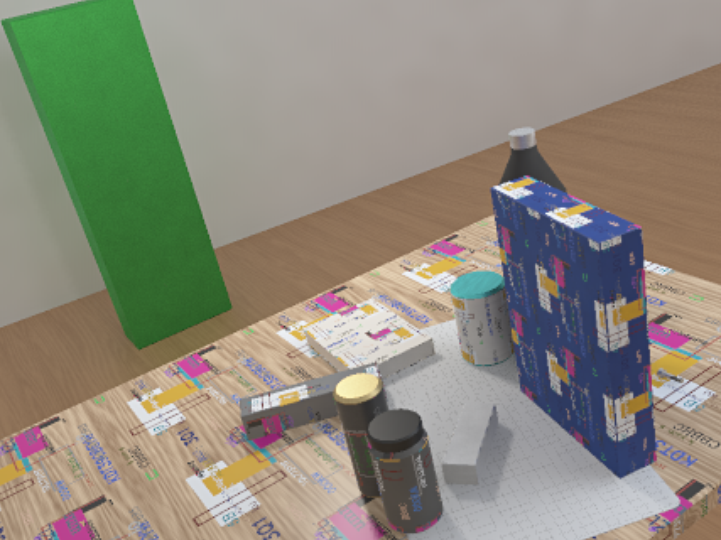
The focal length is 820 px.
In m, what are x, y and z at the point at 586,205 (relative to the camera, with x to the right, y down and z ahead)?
(0.226, -0.064, 0.804)

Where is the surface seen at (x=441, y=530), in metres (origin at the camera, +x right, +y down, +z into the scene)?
(0.084, 0.267, 0.829)

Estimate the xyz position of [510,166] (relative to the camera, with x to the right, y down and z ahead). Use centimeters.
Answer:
(17.6, -12.0, 94.7)

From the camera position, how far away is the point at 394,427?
801 millimetres

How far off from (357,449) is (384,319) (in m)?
0.36

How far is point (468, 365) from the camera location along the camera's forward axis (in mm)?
1095

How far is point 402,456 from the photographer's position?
0.79m

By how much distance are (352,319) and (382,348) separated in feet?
0.36

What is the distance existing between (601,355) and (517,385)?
255 millimetres

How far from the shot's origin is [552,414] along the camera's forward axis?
943 millimetres

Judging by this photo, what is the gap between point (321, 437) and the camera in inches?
40.26

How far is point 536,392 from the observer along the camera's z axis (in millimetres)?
969

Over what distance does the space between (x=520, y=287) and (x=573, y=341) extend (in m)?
0.10

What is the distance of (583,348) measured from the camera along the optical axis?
0.82 metres

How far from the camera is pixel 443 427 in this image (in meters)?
0.98

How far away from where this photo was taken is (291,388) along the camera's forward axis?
3.501 feet
